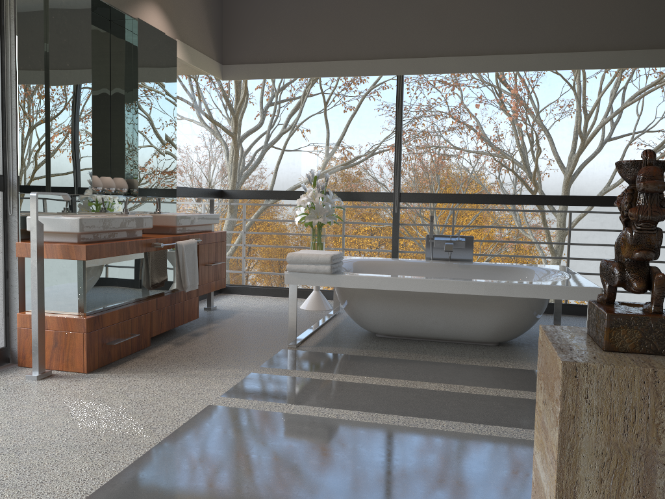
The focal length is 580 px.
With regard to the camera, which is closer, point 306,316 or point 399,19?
point 306,316

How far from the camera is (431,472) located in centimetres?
208

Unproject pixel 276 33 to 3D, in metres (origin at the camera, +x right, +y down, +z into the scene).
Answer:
(-0.55, -2.07, 5.67)

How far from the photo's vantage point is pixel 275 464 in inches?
83.2

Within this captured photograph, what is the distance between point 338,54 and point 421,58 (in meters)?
0.80

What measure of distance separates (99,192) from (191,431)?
2.22 metres

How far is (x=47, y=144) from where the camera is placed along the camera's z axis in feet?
11.3

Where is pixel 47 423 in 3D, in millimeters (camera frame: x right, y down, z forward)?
(-1214, 766, 2450)

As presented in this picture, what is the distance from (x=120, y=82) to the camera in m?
4.36

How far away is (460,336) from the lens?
397cm

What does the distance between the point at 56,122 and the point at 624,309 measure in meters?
3.38

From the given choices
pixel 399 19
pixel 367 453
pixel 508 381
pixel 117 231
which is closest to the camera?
pixel 367 453

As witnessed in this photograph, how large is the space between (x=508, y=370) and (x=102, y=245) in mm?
2460

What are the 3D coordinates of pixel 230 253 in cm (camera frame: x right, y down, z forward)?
(-336, 31, 1890)

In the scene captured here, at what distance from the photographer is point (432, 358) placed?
3.63m

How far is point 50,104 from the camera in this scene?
3.43 meters

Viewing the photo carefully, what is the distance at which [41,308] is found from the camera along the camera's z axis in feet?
10.0

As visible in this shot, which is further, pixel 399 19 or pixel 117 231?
pixel 399 19

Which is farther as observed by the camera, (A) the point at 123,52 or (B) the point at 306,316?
(B) the point at 306,316

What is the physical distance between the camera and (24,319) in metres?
3.23

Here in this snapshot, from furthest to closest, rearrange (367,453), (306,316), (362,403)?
(306,316) > (362,403) > (367,453)

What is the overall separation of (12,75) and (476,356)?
10.6 feet

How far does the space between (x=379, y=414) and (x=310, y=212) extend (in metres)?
2.70
